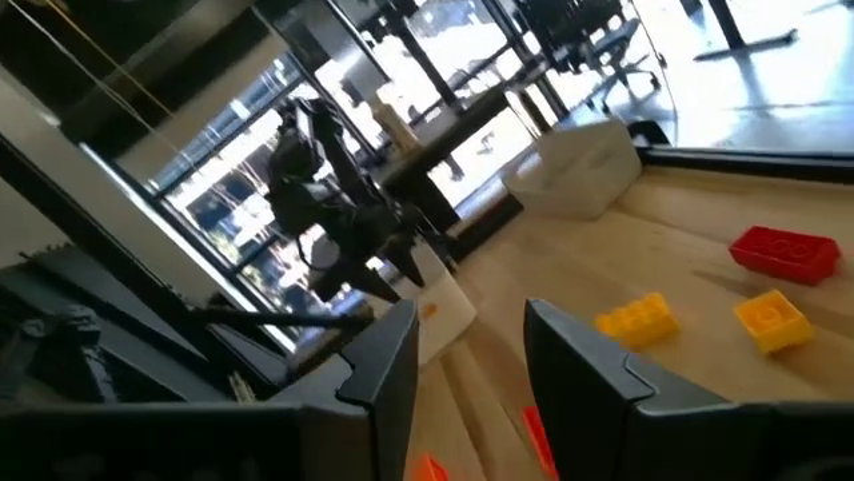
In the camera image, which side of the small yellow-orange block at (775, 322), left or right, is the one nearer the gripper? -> Left.
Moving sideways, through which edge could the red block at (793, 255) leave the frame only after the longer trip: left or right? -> Left.
